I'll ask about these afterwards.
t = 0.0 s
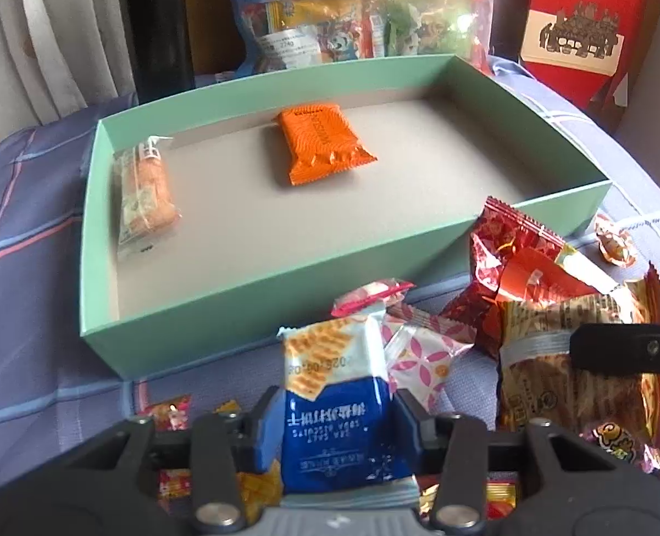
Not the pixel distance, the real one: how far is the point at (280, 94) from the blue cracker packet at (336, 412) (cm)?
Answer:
About 32.0 cm apart.
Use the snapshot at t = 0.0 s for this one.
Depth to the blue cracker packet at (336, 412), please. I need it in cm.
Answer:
That's 13.8 cm.
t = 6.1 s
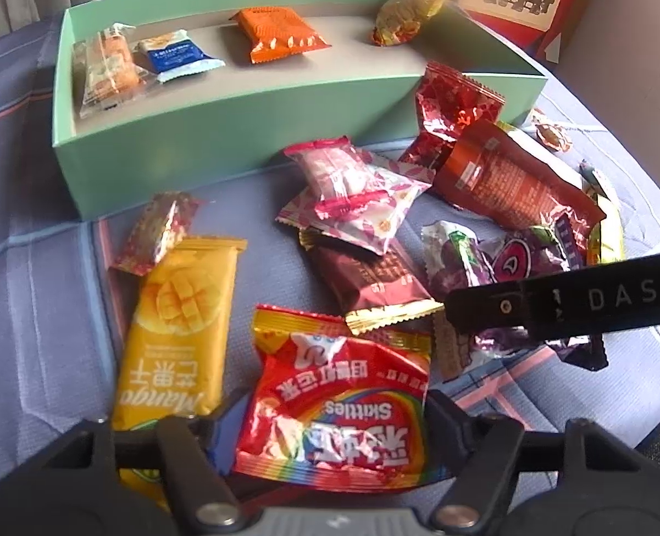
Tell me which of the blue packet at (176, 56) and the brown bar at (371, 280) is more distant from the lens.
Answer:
It's the blue packet.
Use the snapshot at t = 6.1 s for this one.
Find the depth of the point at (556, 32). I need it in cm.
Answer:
It's roughly 93.2 cm from the lens.
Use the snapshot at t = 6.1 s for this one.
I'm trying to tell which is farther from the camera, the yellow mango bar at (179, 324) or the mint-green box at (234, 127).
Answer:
The mint-green box is deeper.
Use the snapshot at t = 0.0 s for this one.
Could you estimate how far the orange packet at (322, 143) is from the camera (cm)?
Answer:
Close to 32.2 cm.
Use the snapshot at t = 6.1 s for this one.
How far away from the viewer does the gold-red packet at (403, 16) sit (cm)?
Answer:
Its depth is about 34.3 cm.
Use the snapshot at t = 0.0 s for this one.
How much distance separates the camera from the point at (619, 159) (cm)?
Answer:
Roughly 39.3 cm.
